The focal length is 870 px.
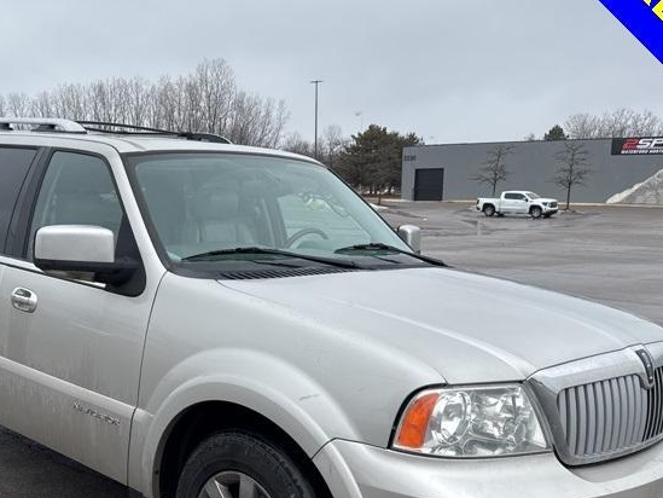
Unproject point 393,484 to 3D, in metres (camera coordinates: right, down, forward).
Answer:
(0.19, 0.72, 2.66)

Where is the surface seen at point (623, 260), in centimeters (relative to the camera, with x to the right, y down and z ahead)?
(777, 35, 2438)

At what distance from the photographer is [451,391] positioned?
8.98ft

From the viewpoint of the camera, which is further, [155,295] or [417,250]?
[417,250]

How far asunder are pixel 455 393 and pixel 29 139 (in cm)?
284

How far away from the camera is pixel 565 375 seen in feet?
9.60

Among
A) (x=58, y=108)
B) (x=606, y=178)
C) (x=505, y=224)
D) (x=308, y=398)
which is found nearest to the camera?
(x=308, y=398)

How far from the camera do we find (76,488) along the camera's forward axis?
4.70m

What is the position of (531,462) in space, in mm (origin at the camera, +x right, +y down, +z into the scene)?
(626, 671, 2772)

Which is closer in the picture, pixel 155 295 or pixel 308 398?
pixel 308 398

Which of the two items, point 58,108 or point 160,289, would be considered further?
point 58,108

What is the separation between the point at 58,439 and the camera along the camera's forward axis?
3.87m

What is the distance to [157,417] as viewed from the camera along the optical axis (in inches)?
130

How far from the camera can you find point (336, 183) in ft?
16.4

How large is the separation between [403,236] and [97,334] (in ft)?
6.40

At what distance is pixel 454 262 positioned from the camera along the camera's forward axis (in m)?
21.7

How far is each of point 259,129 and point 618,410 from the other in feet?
202

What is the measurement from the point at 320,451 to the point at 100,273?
4.33ft

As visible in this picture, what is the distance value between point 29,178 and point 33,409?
1.20 m

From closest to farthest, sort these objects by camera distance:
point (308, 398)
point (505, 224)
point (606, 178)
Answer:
point (308, 398) → point (505, 224) → point (606, 178)

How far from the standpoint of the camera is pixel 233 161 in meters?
4.42

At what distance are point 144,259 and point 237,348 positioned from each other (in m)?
0.70

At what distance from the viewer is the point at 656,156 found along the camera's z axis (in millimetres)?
80731
